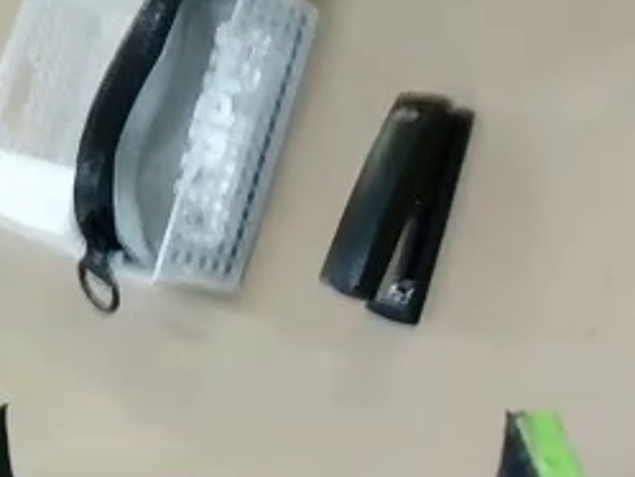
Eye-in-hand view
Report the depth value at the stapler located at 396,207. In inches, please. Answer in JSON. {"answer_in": 17.7}
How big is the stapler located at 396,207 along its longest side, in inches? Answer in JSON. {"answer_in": 4.4}
